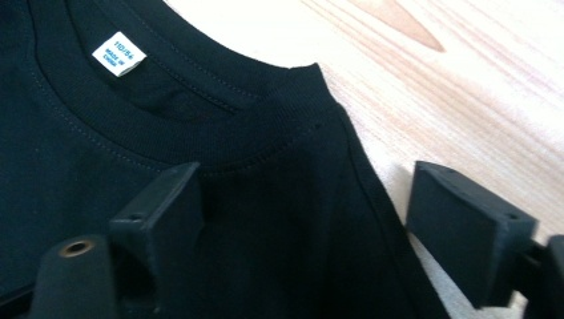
(1) For this image, determine the depth of point (306, 13). Roughly is fine.
Solution: 12 cm.
(2) Tell me the distance from the viewpoint to point (200, 157). Roughly is fine.
Solution: 9 cm.
(3) I want to know how far point (158, 132) is from the camera. Roughly is fine.
Solution: 11 cm.
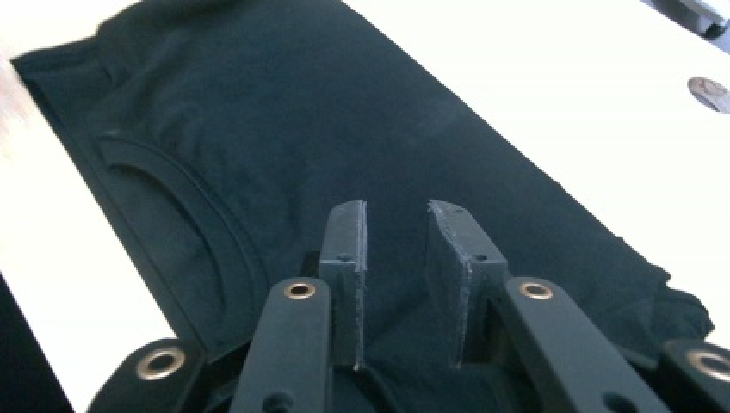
(4) For this image, determine the depth of point (303, 64). Roughly is fine.
Solution: 28 cm.
(5) Tell me the distance from the viewpoint to point (271, 269). Roughly is fine.
Solution: 20 cm.
(6) I want to know how far point (445, 42) is from the camera. Roughly is fine.
Solution: 33 cm.
